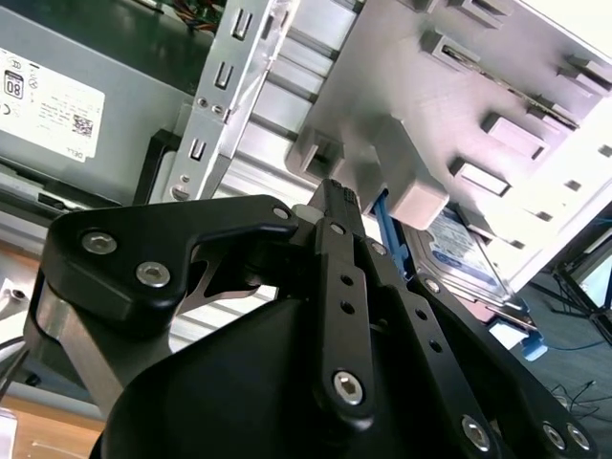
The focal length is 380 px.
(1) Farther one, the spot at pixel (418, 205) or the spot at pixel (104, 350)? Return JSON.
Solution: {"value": "spot at pixel (418, 205)"}
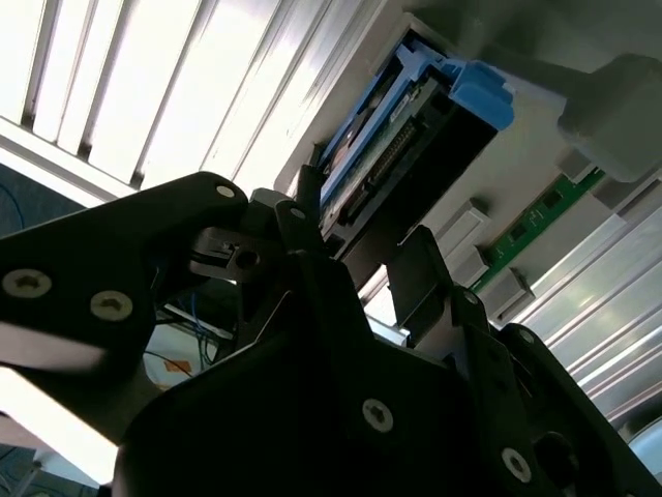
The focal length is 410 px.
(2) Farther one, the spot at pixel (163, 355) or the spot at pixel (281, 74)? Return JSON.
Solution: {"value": "spot at pixel (163, 355)"}
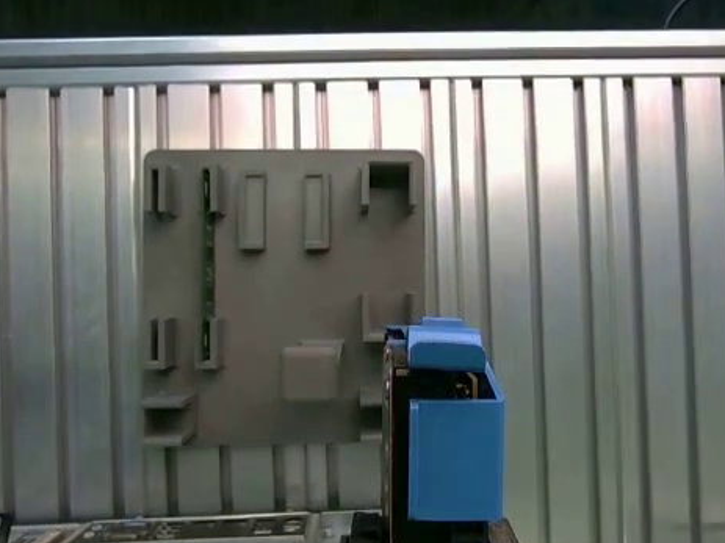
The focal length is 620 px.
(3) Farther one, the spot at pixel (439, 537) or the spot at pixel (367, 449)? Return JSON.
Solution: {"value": "spot at pixel (367, 449)"}
